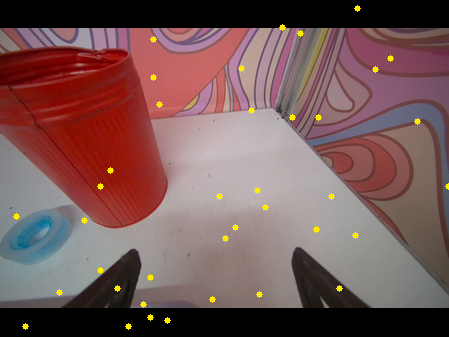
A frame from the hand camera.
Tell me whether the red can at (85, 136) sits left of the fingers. Yes.
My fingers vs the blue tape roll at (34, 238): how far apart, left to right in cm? Left by 20.9 cm.
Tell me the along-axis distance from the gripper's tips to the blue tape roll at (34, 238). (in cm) Approximately 6.1 cm.
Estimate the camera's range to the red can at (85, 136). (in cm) Approximately 11.9 cm.
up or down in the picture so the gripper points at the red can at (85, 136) Up.
